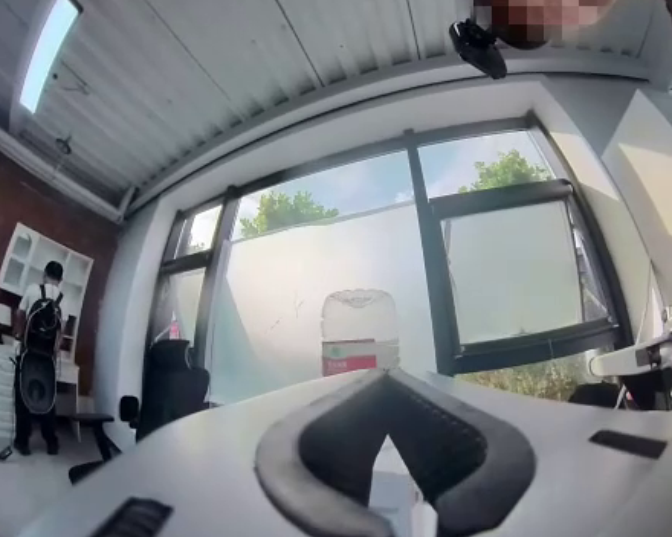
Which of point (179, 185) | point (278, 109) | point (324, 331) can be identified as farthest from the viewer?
point (179, 185)

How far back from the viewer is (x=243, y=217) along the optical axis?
2.02 metres

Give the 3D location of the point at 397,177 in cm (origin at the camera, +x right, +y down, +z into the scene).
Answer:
(40.0, -61.2, 142.9)

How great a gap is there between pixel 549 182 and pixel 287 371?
1870 millimetres

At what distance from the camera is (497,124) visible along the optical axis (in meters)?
1.18

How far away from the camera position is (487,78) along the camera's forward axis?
986 mm

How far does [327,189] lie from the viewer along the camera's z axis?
166.8 cm

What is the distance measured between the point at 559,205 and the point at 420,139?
1008mm

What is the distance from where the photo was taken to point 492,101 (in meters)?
1.07

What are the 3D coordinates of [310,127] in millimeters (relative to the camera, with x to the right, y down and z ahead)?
(-207, -996, 1492)

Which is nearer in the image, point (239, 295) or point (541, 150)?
point (541, 150)

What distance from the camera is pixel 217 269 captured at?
1.87m

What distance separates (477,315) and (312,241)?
110.0 cm

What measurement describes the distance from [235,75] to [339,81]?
77.5 cm

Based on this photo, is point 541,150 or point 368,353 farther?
point 541,150

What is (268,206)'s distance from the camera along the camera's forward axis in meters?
1.91

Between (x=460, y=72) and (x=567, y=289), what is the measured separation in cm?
143.3

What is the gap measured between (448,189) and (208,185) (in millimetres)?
2165

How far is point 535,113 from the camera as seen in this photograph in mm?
1004

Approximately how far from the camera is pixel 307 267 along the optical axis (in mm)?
1498

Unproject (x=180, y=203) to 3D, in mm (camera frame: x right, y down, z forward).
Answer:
(-1787, -713, 2416)

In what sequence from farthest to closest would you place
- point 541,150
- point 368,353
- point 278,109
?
1. point 278,109
2. point 541,150
3. point 368,353

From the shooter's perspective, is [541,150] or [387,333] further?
[541,150]
